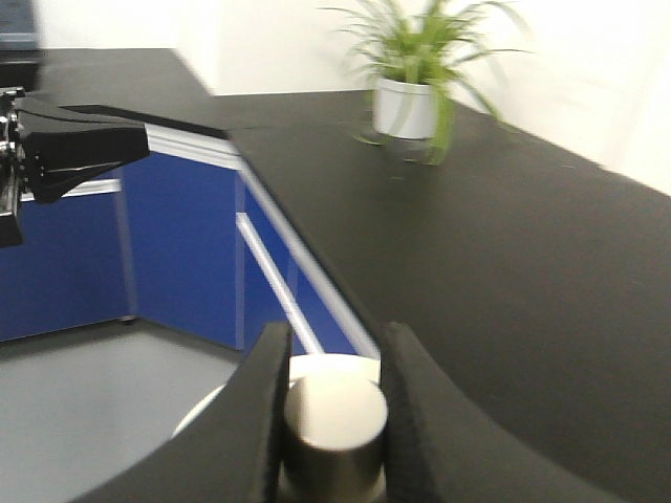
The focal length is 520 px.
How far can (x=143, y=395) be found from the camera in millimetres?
1440

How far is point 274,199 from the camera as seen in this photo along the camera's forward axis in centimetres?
88.4

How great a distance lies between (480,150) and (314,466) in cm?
114.5

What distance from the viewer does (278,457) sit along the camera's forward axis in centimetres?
8.2

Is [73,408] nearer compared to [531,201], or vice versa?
[531,201]

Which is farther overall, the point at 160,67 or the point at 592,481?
the point at 160,67

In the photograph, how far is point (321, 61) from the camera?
149.8 centimetres

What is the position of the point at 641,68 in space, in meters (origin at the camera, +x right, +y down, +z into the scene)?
(0.592, -0.330, 1.032)

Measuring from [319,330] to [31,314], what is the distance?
106.6cm

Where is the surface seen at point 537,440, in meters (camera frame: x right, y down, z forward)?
(0.177, 0.187, 0.471)

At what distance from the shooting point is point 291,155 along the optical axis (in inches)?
41.62

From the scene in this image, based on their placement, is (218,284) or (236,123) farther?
(218,284)

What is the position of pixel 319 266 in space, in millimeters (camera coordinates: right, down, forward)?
(-31, 46, 733)

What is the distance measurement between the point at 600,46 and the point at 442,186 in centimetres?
49.1

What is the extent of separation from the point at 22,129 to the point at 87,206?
1.199 m

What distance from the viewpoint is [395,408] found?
3.68 inches

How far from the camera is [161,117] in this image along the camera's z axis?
1225 mm

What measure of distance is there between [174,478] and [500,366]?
53.8 centimetres

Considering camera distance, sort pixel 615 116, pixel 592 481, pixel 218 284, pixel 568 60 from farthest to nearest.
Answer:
pixel 218 284, pixel 568 60, pixel 615 116, pixel 592 481

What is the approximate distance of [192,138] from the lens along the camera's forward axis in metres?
1.231

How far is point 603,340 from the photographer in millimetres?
607

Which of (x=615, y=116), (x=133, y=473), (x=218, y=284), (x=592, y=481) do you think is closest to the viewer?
(x=133, y=473)

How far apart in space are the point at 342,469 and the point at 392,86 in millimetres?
1127
